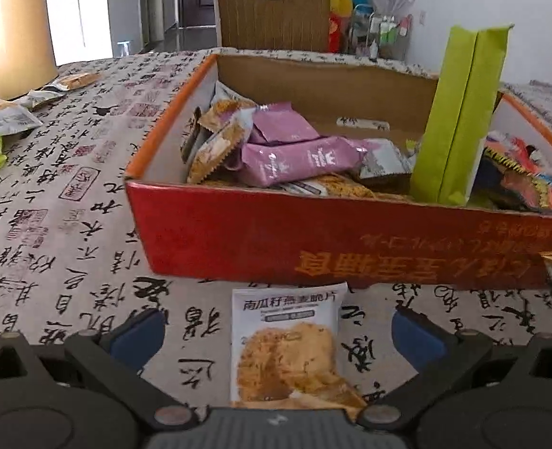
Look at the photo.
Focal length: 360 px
**Question:** Find a red cardboard box. Give the pixel, then the depth in inches.
**Answer:** column 333, row 238, 6.8 in

**Question:** How far apart, point to point, are the white crisp packet at column 286, row 348 and point column 192, row 55? Report lengths in inches.
**Answer:** 21.7 in

**Question:** How far away from the viewer does the tall green pack at column 462, row 114 sit? Report lengths in inches.
**Answer:** 7.6 in

